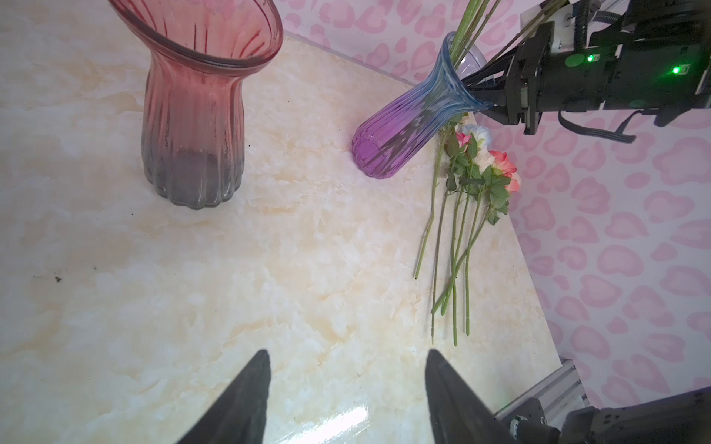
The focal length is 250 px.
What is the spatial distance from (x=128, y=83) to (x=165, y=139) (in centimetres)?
18.3

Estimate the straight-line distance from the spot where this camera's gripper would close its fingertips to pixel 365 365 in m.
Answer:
0.296

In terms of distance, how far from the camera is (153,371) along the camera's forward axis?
244 mm

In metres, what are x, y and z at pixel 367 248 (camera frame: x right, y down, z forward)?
(0.036, 0.042, 0.421)

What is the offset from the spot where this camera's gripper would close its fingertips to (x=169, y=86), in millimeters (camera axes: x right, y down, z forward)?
(-126, -141, 84)

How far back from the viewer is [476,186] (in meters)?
0.622

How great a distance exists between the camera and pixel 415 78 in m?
0.693

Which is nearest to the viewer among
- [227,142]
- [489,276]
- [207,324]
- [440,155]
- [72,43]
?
[227,142]

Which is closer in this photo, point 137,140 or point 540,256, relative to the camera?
point 137,140

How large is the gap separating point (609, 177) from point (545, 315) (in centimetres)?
35.6

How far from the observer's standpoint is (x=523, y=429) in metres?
0.419

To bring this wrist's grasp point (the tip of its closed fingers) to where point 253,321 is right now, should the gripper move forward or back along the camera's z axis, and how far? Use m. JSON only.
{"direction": "forward", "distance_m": 0.208}

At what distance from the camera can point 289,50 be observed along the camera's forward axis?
47.8cm

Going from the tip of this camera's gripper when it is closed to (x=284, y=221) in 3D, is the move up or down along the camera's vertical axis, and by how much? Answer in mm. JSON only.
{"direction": "up", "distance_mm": 51}

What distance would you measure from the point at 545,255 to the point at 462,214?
1.001 feet

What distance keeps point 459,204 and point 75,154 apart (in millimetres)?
646

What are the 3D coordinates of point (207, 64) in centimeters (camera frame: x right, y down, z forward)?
(-7.8, -8.4, 14.1)

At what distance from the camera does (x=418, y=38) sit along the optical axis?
586 mm

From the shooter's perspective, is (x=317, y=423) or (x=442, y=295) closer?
(x=317, y=423)

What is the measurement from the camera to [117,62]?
1.047ft

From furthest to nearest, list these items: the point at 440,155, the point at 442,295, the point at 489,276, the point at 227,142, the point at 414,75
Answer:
the point at 414,75, the point at 440,155, the point at 489,276, the point at 442,295, the point at 227,142

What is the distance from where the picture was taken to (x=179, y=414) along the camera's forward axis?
24.3 centimetres

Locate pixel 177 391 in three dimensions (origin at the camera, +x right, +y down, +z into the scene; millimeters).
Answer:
(-168, 158, 248)

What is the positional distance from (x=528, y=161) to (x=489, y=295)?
0.416m

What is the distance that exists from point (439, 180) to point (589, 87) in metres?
0.339

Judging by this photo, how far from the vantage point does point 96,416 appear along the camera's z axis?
21.7 centimetres

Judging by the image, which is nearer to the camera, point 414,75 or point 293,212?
point 293,212
